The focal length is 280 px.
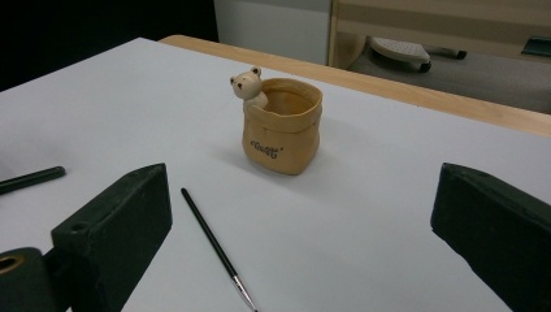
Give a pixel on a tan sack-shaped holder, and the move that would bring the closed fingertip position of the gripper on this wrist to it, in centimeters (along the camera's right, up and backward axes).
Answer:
[282,128], offset (-0.2, 3.2, -14.5)

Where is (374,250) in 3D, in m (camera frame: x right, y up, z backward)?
(0.083, -0.078, -0.233)

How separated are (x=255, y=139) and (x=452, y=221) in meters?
0.22

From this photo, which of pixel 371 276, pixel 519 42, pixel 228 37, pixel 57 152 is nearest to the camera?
pixel 371 276

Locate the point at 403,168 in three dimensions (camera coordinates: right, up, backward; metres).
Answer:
(0.138, -0.013, -0.302)

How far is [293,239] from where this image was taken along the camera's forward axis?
0.798ft

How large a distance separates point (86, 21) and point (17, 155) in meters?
0.96

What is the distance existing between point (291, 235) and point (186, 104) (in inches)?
10.55

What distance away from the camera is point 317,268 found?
0.22m

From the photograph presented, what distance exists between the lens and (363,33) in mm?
1402

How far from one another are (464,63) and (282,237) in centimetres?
207.9

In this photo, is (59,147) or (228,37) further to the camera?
(228,37)

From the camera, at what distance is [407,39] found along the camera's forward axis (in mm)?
1321

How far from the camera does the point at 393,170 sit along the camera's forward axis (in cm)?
29.9

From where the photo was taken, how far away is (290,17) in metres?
1.48

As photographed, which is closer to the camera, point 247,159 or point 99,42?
point 247,159

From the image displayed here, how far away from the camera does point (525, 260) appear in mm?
64

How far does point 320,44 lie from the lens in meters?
1.50
